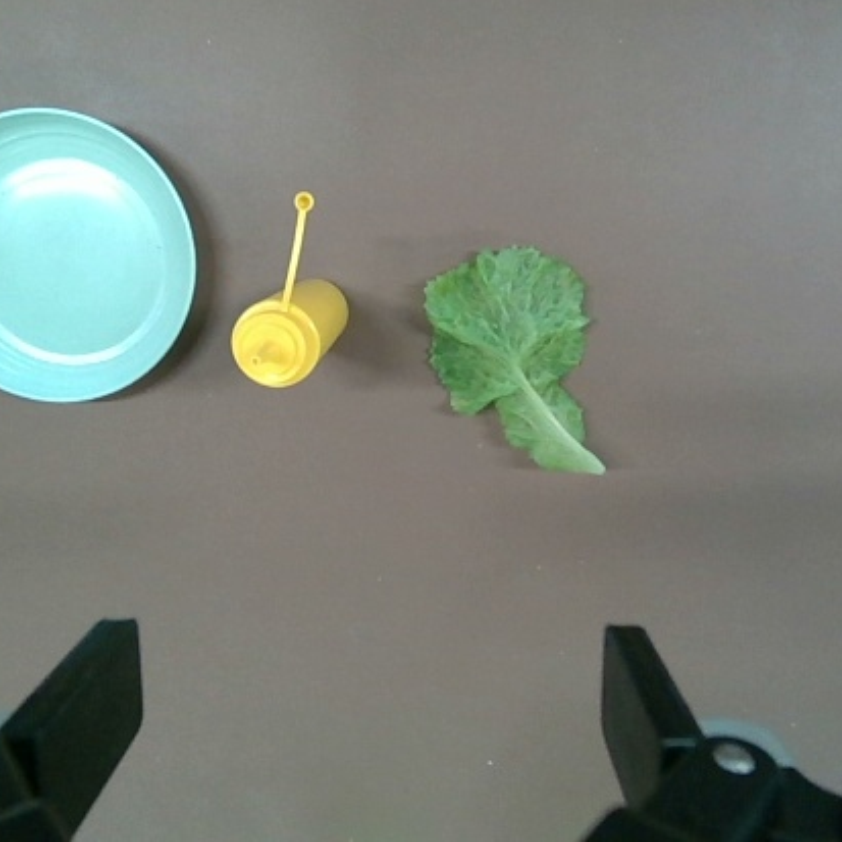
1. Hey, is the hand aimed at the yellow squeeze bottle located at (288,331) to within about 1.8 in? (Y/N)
N.
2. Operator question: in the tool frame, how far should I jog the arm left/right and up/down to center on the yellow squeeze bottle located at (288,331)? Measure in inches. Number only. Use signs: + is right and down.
[-2.4, -1.7]
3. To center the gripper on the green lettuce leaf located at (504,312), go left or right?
right
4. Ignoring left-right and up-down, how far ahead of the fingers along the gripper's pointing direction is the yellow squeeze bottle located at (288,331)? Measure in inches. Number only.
10.0
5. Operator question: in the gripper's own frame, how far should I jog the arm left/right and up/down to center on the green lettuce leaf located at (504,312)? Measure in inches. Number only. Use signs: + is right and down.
[2.5, -1.8]
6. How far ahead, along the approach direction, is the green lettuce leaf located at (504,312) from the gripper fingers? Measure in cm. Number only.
38.6
